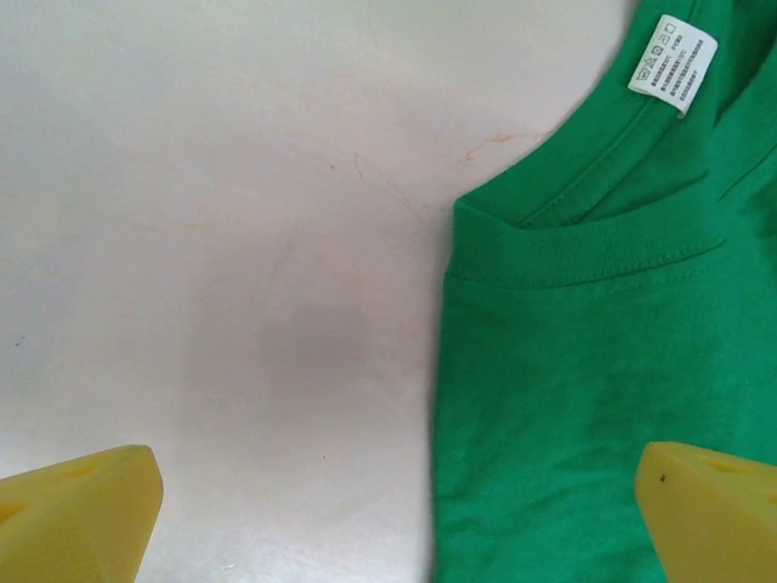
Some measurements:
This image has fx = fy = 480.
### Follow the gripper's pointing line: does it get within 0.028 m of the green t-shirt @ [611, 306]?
No.

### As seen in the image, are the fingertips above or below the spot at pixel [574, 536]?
Above.

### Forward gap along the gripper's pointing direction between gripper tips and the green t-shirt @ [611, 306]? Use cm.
6.6 cm.

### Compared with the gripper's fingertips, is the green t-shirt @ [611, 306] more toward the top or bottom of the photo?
Top.

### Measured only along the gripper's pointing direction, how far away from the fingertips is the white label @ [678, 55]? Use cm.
11.6 cm.

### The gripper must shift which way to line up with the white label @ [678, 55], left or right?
Right.

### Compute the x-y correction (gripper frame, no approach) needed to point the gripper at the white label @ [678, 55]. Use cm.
Right 9.8 cm and up 7.5 cm.

